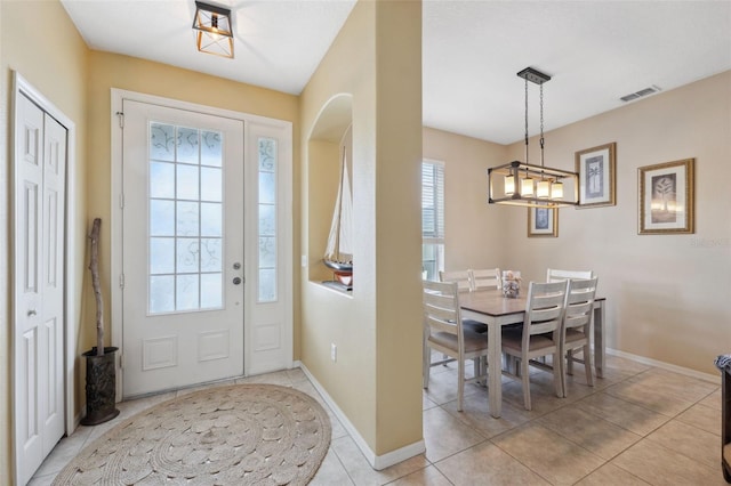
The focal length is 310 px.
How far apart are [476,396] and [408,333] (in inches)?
49.9

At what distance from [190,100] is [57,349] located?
83.8 inches

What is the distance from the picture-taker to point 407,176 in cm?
184

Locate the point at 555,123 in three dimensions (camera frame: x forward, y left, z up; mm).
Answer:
(4012, -2450, 1537)

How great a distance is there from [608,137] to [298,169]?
3.59 m

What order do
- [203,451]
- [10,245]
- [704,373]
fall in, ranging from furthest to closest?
[704,373] > [203,451] > [10,245]

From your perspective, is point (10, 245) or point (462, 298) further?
point (462, 298)

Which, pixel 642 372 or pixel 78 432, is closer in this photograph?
pixel 78 432

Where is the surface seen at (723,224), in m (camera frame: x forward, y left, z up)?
(2.82, -3.25, 0.17)

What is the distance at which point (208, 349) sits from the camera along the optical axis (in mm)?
2822

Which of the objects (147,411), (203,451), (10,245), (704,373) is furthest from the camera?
(704,373)

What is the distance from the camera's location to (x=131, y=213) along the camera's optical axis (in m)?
2.55

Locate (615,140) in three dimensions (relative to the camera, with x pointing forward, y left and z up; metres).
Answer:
(3.59, -2.87, 1.18)

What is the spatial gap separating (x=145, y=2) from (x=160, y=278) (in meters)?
1.99

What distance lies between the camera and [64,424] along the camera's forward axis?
2041 mm

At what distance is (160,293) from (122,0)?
2100mm

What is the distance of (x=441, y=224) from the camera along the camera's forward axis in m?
4.30

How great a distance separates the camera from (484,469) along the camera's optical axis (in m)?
1.74

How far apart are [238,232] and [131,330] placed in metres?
1.15

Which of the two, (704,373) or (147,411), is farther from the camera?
(704,373)

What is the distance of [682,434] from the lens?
2.05 meters

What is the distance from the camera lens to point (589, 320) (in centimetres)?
274

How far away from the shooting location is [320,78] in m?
2.63
